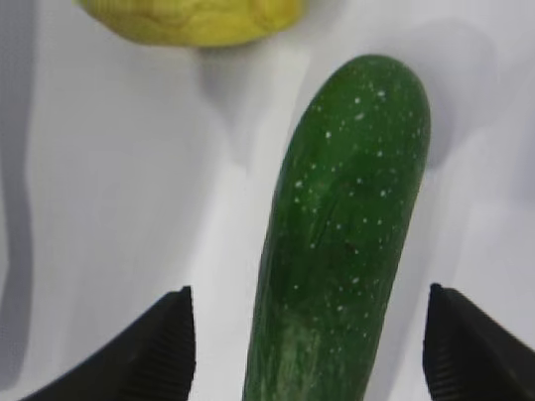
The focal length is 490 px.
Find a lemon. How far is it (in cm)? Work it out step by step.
Position in the image: (192, 20)
Edge pixels: (102, 23), (293, 23)
Apparent size = 293 - 102 = 191 px
Physical size ~ 5.5 cm
Depth = focal length * physical size / apparent size = 490 * 5.5 / 191 = 14.1 cm
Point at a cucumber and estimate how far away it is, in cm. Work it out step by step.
Position in the image: (339, 269)
Edge pixels: (262, 253), (392, 286)
Apparent size = sqrt((392 - 262)**2 + (286 - 253)**2) = 134 px
Physical size ~ 4.2 cm
Depth = focal length * physical size / apparent size = 490 * 4.2 / 134 = 15.4 cm
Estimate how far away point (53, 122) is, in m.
0.18
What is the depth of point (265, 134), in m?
0.18
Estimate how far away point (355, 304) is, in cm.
14.6
